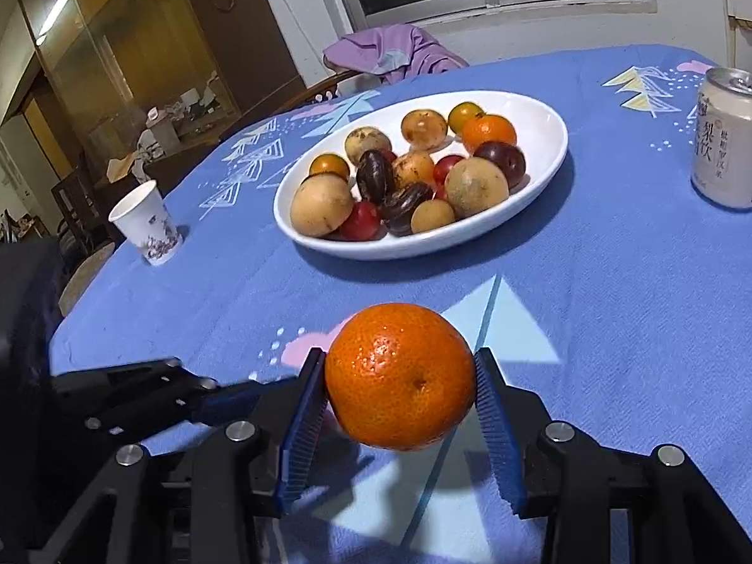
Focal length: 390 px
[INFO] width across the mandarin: 0.04 metres.
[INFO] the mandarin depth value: 0.10 metres.
